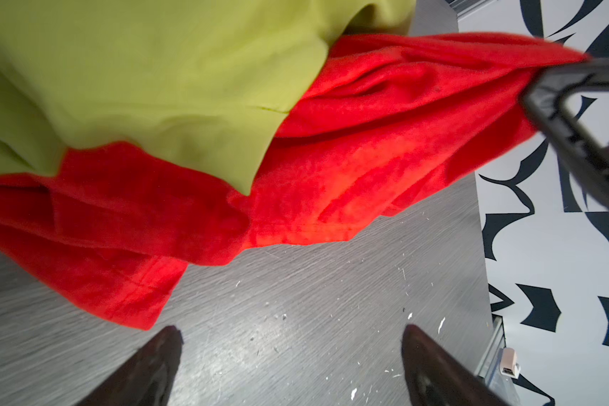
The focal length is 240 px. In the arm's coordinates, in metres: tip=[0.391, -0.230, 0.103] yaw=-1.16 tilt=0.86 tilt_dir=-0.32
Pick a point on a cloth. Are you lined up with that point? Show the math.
Cloth: pixel (408, 112)
Going straight down, the gripper lands at: (205, 298)
Offset right in the picture ≈ 0.055 m
Offset up in the picture ≈ 0.097 m
Picture right, in the arm's axes = (cos(yaw), sin(yaw)) = (cos(-1.16), sin(-1.16)) = (0.399, -0.917)
Picture up, in the arm's axes = (-sin(yaw), cos(yaw)) = (0.917, 0.399)
Move = offset right · picture right + offset up · picture up = 0.055 · (0.399, -0.917) + 0.097 · (0.917, 0.399) = (0.111, -0.012) m
Goal = tip + move = (0.391, -0.230) + (0.111, -0.012) = (0.502, -0.242) m
Length of the move = √(0.111² + (-0.012)²) = 0.112 m
Lined up (within 0.02 m)? 0.112 ≥ 0.02, so no
